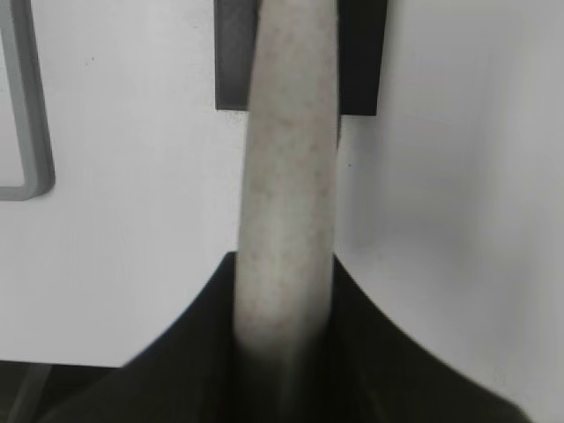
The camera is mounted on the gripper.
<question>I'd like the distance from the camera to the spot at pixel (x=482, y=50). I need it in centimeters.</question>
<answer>20.1 centimeters</answer>
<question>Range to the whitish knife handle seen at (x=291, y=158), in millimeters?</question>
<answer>70 millimeters</answer>
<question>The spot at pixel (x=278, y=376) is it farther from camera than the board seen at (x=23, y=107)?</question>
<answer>No</answer>
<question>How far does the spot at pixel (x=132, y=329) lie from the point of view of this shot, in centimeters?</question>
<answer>25.8 centimeters</answer>
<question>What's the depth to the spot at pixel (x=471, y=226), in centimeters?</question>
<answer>23.0 centimeters</answer>
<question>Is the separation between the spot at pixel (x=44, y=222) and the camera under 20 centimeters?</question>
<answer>No</answer>
